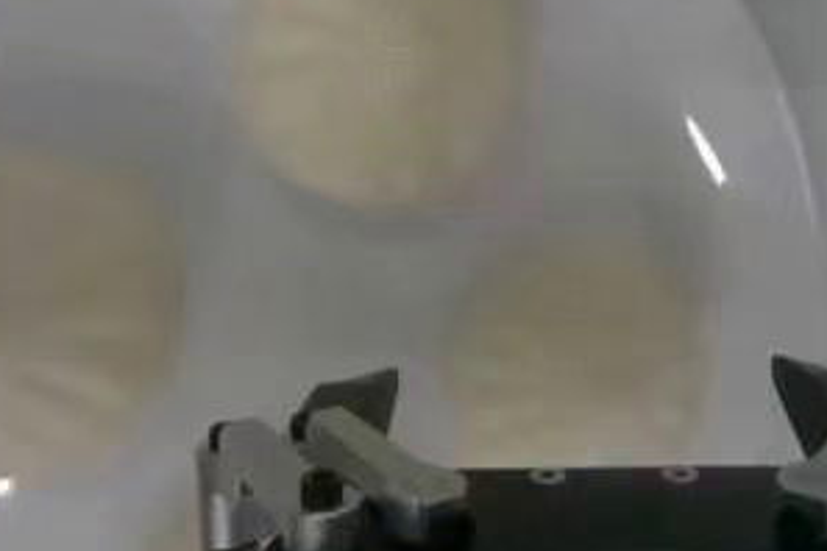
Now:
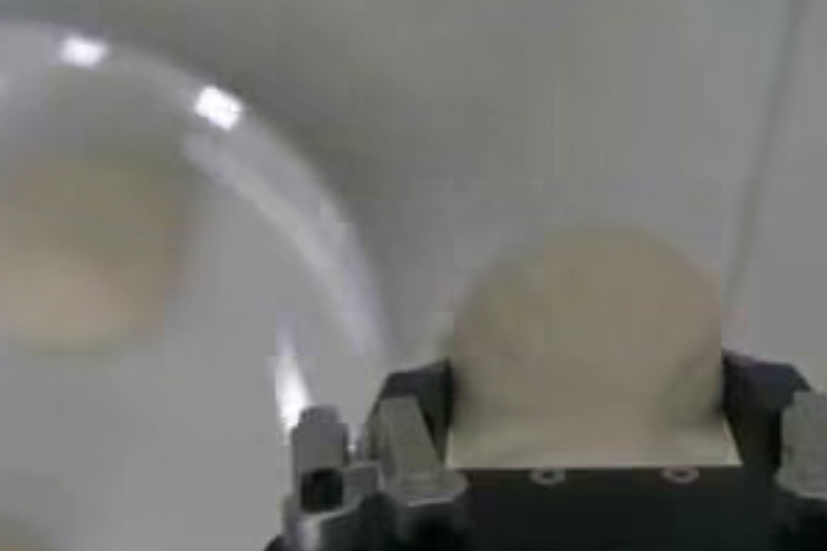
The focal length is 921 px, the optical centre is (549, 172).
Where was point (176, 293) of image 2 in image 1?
[510, 130]
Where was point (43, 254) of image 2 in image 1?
[330, 86]
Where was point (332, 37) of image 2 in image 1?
out of view
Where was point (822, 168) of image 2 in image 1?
out of view
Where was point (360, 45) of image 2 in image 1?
out of view
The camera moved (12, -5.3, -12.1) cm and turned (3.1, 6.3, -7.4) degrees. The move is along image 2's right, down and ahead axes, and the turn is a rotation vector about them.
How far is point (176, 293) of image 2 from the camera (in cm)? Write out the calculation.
Match in image 1: (510, 130)
Lens distortion: small
Corrected for the turn = (510, 130) rotated by (-3.1, -6.3, 7.4) degrees = (411, 168)
Disparity in x = 411 - 176 = 235 px
Pixels from centre = 411 - 549 = -138 px
Depth = (focal length * move right - pixels from centre * move ahead) / disparity = (921 * 12 - (-138) * (-12.1)) / 235 = (11052 - 1669.8) / 235 = 9382.2 / 235 = 39.9 cm
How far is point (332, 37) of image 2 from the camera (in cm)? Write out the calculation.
Match in image 1: out of view, so can't triangulate
Depth by eye ~ 43.6 cm
